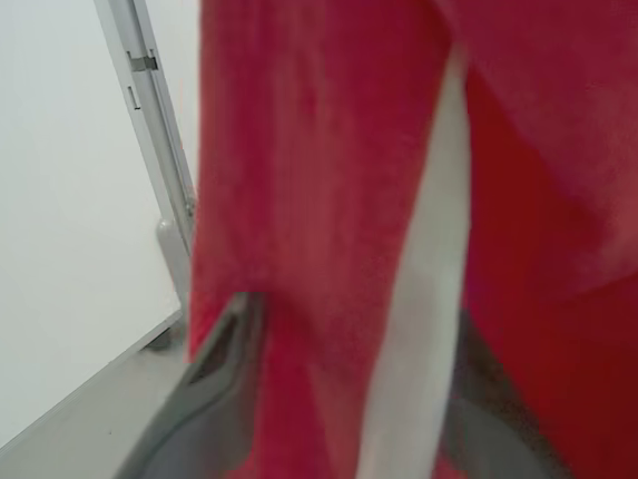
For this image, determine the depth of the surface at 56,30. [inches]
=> Around 29.2 in.
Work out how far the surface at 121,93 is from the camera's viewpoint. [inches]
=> 33.0 in or so.
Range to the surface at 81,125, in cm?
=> 78.7 cm or so.
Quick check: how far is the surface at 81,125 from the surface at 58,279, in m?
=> Roughly 0.223 m.
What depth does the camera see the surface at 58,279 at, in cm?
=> Roughly 78.6 cm.
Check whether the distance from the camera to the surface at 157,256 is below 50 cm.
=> No
